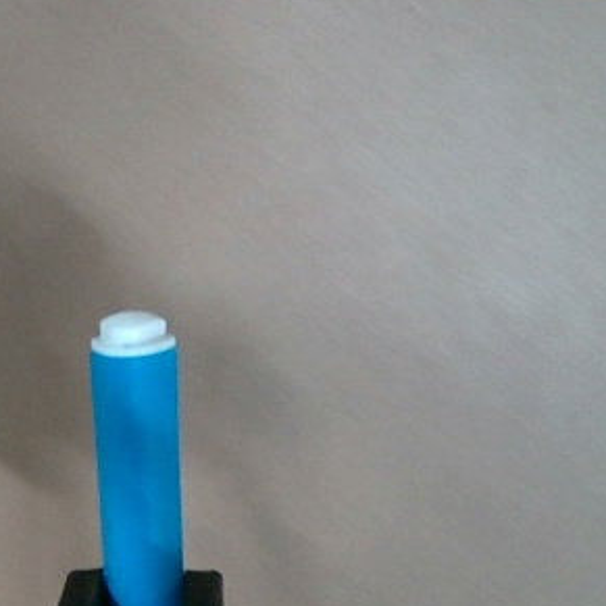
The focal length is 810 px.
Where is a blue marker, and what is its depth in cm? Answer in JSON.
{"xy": [134, 350], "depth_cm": 13.2}
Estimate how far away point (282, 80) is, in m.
0.180
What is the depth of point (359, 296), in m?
0.198
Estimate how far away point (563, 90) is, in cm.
18.2
